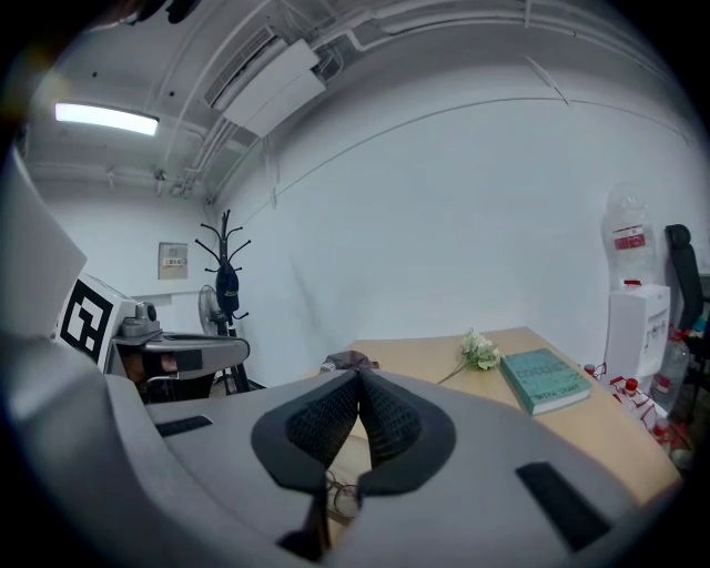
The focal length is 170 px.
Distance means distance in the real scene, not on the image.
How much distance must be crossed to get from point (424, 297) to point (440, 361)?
1.436ft

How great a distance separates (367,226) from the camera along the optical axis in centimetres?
116.9

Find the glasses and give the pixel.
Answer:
[345,500]

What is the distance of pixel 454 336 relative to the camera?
873 mm

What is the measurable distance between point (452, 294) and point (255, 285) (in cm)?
207.4

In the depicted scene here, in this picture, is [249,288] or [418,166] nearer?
[418,166]

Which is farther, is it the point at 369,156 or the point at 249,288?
the point at 249,288

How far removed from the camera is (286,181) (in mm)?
1598

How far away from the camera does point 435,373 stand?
552 mm

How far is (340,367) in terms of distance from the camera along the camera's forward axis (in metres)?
0.603

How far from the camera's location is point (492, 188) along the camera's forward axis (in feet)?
2.522

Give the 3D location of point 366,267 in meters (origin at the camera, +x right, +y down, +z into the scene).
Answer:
(0.068, -0.119, 1.182)

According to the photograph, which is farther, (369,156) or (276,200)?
(276,200)

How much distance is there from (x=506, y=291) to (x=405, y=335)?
670 millimetres

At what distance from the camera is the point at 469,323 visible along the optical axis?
0.868m

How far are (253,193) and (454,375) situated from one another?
276.5 cm

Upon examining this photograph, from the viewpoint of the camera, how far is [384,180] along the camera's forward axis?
3.599ft

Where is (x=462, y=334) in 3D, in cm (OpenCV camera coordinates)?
(62.0, 29.4, 87.9)
